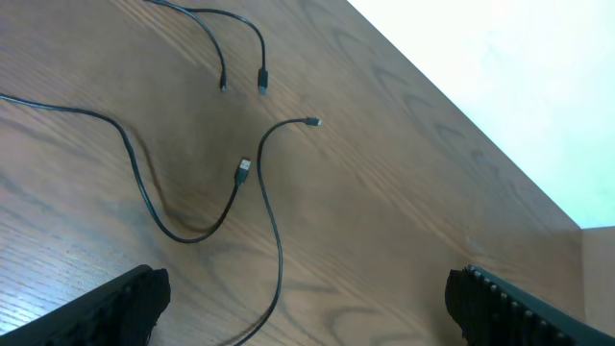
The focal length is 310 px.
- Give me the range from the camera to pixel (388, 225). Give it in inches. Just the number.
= 21.8
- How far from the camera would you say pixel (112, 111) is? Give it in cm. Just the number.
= 36.9
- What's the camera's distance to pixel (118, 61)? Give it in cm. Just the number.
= 38.6
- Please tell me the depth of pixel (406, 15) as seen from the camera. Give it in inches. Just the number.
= 24.7
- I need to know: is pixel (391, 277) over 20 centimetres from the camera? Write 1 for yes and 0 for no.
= 1
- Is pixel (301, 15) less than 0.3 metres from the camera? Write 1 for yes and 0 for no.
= 0
